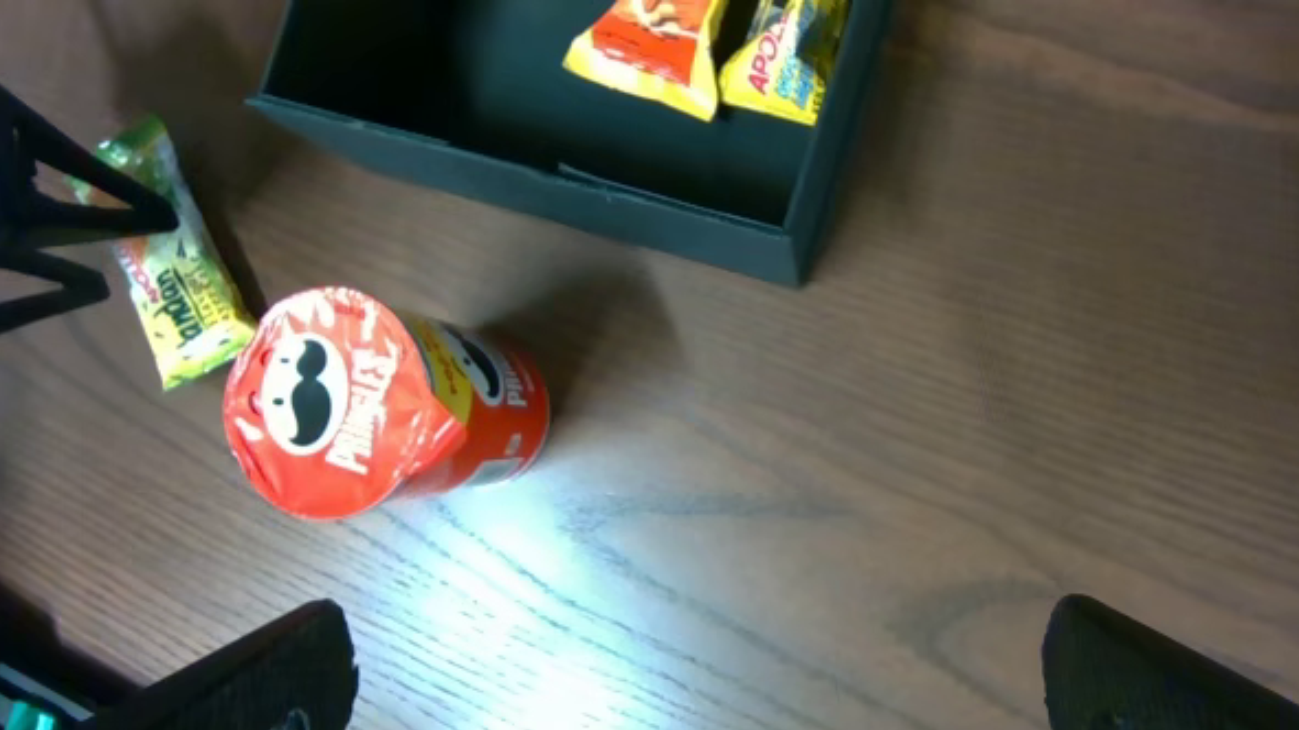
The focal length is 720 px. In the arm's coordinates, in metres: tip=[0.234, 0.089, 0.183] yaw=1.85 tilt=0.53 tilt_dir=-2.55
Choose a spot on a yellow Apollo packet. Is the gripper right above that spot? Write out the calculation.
Yellow Apollo packet: pixel (638, 53)
Where the gripper would land: (775, 516)
Error right in the image ≈ -0.051 m
Error up in the image ≈ 0.181 m
Image right, in the arm's axes = (cos(yaw), sin(yaw)) = (cos(1.85), sin(1.85)) = (-0.276, 0.961)
Image up, in the arm's axes = (-sin(yaw), cos(yaw)) = (-0.961, -0.276)
Move = error right × image right + error up × image up = -0.051 × (-0.276, 0.961) + 0.181 × (-0.961, -0.276) = (-0.160, -0.099) m
Target = tip + move = (0.234, 0.089) + (-0.160, -0.099) = (0.074, -0.010) m
Length of the move = √((-0.160)² + (-0.099)²) = 0.188 m
Lined up (within 0.02 m)? 0.188 ≥ 0.02, so no
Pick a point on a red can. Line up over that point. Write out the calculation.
Red can: pixel (383, 405)
Where the gripper would land: (775, 516)
Error right in the image ≈ -0.111 m
Error up in the image ≈ 0.039 m
Image right, in the arm's axes = (cos(yaw), sin(yaw)) = (cos(1.85), sin(1.85)) = (-0.276, 0.961)
Image up, in the arm's axes = (-sin(yaw), cos(yaw)) = (-0.961, -0.276)
Move = error right × image right + error up × image up = -0.111 × (-0.276, 0.961) + 0.039 × (-0.961, -0.276) = (-0.007, -0.117) m
Target = tip + move = (0.234, 0.089) + (-0.007, -0.117) = (0.227, -0.028) m
Length of the move = √((-0.007)² + (-0.117)²) = 0.117 m
Lined up before the move (within 0.02 m)? 0.117 ≥ 0.02, so no
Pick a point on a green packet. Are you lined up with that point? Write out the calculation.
Green packet: pixel (198, 326)
Where the gripper would land: (775, 516)
Error right in the image ≈ -0.257 m
Error up in the image ≈ 0.080 m
Image right, in the arm's axes = (cos(yaw), sin(yaw)) = (cos(1.85), sin(1.85)) = (-0.276, 0.961)
Image up, in the arm's axes = (-sin(yaw), cos(yaw)) = (-0.961, -0.276)
Move = error right × image right + error up × image up = -0.257 × (-0.276, 0.961) + 0.080 × (-0.961, -0.276) = (-0.006, -0.269) m
Target = tip + move = (0.234, 0.089) + (-0.006, -0.269) = (0.228, -0.180) m
Length of the move = √((-0.006)² + (-0.269)²) = 0.269 m
Lined up (within 0.02 m)? 0.269 ≥ 0.02, so no
